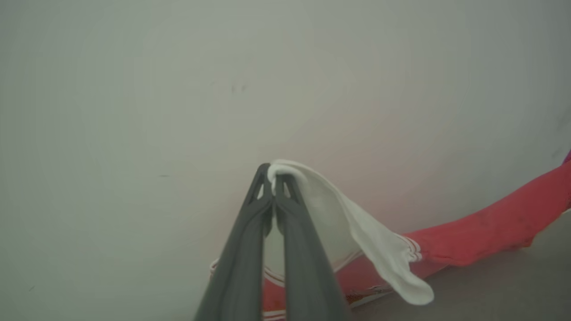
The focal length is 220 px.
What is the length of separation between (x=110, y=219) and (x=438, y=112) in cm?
50.5

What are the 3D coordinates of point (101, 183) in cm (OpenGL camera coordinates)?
(-23.5, -4.0, -27.3)

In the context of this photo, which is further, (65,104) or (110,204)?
(110,204)

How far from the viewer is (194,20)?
0.235 m

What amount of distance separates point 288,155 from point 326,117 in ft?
0.247

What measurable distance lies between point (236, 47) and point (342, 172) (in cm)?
22.7

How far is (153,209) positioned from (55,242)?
149 mm

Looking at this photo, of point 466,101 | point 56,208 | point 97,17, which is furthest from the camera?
point 466,101

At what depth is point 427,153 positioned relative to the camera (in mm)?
361

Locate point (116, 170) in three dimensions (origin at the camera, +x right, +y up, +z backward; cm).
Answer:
(-21.4, -2.3, -27.1)

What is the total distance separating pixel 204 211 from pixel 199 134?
0.376 ft

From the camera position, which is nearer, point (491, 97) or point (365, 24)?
point (365, 24)

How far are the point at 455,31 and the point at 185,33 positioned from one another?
356mm

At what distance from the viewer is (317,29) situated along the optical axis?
0.862 feet

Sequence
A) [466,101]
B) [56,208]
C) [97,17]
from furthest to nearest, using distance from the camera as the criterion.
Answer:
[466,101] → [56,208] → [97,17]

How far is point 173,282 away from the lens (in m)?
0.346

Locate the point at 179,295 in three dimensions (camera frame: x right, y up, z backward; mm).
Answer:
(-177, -241, -357)

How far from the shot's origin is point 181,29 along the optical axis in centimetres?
23.5

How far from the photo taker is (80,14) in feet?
0.695

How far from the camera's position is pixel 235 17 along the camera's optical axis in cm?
24.2

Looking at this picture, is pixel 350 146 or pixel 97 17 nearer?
pixel 97 17

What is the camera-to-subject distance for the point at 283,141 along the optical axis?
0.301 m

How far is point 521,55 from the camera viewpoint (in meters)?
0.335
